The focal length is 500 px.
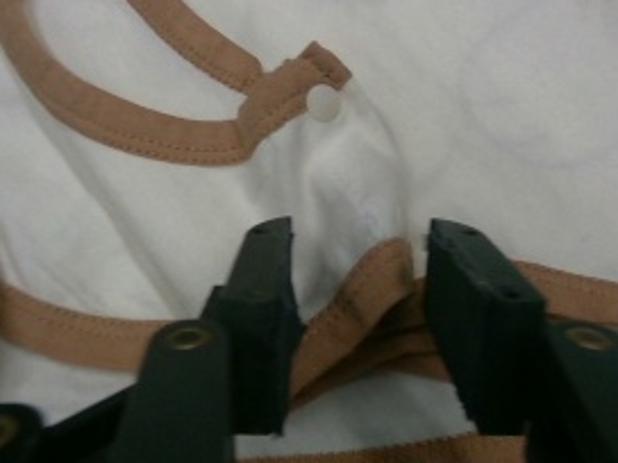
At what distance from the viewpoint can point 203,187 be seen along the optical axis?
4.51 inches

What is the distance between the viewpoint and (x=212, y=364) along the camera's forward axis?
6.2cm

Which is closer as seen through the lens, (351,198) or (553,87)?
(351,198)

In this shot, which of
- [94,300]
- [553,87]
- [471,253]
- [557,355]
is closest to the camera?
[557,355]

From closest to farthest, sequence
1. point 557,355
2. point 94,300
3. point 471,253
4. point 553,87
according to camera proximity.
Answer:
point 557,355 → point 471,253 → point 94,300 → point 553,87

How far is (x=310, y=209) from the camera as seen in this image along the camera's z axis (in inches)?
4.03

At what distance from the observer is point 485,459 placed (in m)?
0.09

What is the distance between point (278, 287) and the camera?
0.07m

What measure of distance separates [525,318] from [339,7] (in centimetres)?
11.8

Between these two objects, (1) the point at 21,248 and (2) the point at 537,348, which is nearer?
(2) the point at 537,348

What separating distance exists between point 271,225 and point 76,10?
0.372 ft

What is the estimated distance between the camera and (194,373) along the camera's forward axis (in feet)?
0.20

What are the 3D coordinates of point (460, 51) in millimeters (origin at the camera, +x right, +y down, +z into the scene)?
(44, -53, 144)

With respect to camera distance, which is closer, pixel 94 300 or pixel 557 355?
pixel 557 355

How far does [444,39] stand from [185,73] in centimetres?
7.7

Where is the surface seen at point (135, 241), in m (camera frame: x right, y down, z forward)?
(-0.038, 0.002, 0.108)

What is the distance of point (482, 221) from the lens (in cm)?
11.9

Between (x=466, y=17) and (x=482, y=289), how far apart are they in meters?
0.11

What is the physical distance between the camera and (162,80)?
0.14m

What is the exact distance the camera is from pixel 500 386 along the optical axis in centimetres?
6.9

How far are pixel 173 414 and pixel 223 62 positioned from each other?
0.11 meters

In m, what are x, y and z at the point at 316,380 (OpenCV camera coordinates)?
(0.002, 0.028, 0.094)

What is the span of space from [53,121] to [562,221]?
13.5 cm
